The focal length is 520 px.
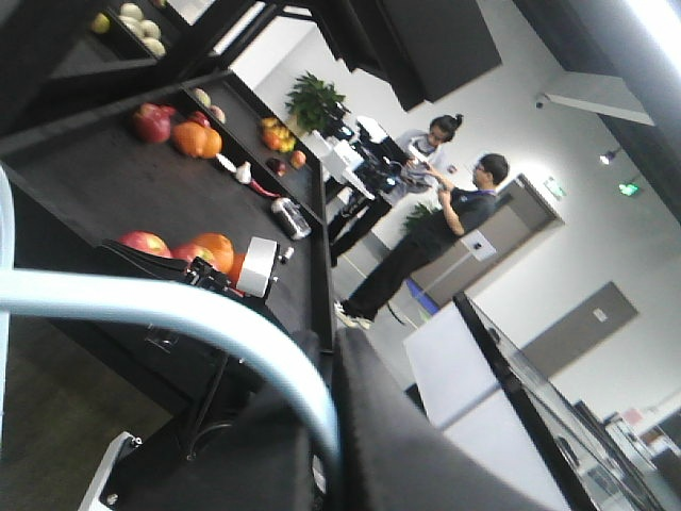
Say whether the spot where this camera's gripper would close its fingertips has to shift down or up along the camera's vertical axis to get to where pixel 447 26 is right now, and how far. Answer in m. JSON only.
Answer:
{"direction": "up", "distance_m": 0.300}

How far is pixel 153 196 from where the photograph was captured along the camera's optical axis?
1235mm

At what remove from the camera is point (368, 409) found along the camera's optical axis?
76 millimetres

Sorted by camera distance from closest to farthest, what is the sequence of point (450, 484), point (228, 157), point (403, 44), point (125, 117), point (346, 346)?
point (450, 484), point (346, 346), point (403, 44), point (125, 117), point (228, 157)

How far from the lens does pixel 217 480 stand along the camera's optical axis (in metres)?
0.064

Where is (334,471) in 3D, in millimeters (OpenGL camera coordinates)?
(1, -30, -68)

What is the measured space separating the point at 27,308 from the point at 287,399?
0.136ft

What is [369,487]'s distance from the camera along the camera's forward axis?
0.205 feet

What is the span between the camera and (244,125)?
8.938 ft

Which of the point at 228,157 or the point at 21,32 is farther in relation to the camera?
the point at 228,157

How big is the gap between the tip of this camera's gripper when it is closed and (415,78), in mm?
672

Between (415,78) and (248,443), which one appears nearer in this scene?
(248,443)

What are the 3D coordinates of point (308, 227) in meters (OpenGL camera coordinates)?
(-0.048, 0.018, -1.294)

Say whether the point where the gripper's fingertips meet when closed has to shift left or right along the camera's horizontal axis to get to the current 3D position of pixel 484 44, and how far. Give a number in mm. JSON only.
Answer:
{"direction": "right", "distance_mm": 205}

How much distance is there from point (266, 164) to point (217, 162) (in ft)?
1.849

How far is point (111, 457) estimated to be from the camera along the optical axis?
23.14 inches

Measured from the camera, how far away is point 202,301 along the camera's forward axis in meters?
0.098

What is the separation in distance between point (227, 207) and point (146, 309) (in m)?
0.984

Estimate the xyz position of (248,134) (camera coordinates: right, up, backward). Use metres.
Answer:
(-0.393, 0.498, -2.625)

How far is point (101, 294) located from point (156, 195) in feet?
3.946

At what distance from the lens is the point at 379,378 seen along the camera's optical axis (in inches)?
3.25

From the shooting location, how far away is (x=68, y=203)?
931mm

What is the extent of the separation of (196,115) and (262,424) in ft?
6.138

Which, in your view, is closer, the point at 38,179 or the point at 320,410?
the point at 320,410

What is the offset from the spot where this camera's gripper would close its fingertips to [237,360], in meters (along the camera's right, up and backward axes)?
(-0.066, -0.062, -0.267)

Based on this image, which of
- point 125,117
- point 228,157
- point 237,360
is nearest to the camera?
point 237,360

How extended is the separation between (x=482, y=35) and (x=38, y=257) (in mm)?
673
